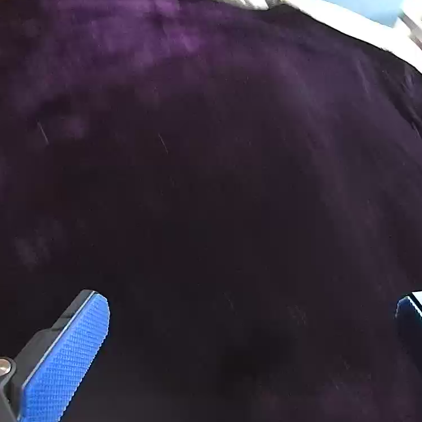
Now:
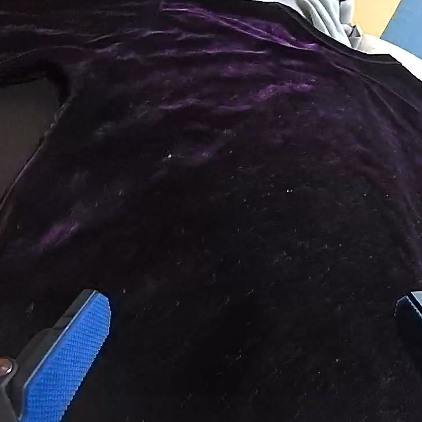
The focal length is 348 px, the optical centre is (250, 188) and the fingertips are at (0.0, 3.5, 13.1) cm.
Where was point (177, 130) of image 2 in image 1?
[58, 113]
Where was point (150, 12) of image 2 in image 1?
[38, 13]
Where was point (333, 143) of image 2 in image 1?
[224, 96]
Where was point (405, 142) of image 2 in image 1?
[310, 84]
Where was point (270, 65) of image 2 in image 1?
[152, 37]
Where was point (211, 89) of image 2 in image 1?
[91, 69]
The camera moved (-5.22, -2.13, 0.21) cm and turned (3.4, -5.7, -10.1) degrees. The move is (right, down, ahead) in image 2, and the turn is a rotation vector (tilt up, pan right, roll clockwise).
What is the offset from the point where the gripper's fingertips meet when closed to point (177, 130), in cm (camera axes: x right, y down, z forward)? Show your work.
Match in image 1: (58, 113)
Lens distortion: too large to triangulate
Depth ≈ 21.1 cm
Right of the camera = (x - centre x) · depth / focal length = (177 - 250) · 21.1 / 348 = -4.4 cm
Down from the camera = (y - centre y) · depth / focal length = (130 - 188) · 21.1 / 348 = -3.5 cm
From the fingertips = (right, down, depth) - fingertips = (-4.4, -3.5, 21.1) - (0.0, 3.5, 13.1) = (-4.4, -7.0, 8.0) cm
Between the fingers? no
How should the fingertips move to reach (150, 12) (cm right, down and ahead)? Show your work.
Match in image 1: (38, 13)
Lens distortion: too large to triangulate
Depth ≈ 28.3 cm
Right of the camera ≈ -9.2 cm
Down from the camera ≈ -16.3 cm
From the fingertips = (right, down, depth) - fingertips = (-9.2, -16.3, 28.3) - (0.0, 3.5, 13.1) = (-9.2, -19.8, 15.2) cm
Between the fingers? no
